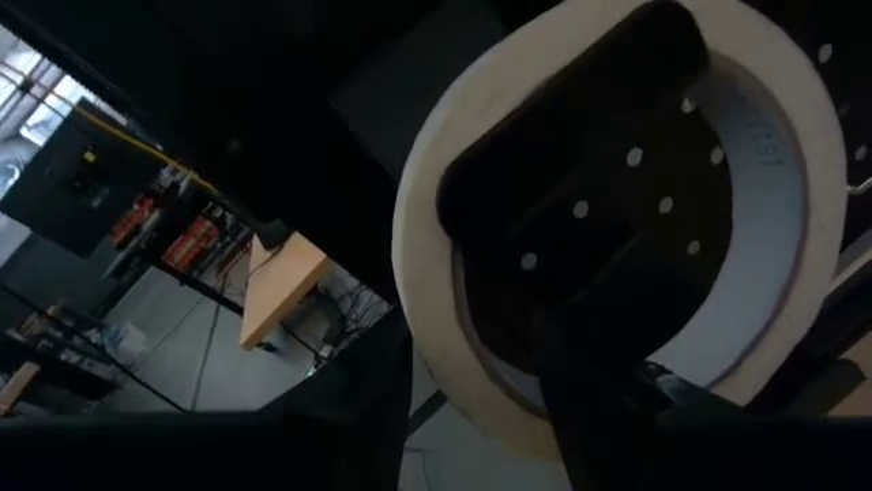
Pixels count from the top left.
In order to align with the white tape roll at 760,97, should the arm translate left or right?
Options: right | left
right
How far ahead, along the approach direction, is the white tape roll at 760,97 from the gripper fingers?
6 millimetres
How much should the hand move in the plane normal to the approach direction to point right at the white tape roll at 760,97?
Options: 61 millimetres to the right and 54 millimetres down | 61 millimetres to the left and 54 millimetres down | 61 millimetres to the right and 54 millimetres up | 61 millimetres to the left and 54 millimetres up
61 millimetres to the right and 54 millimetres up
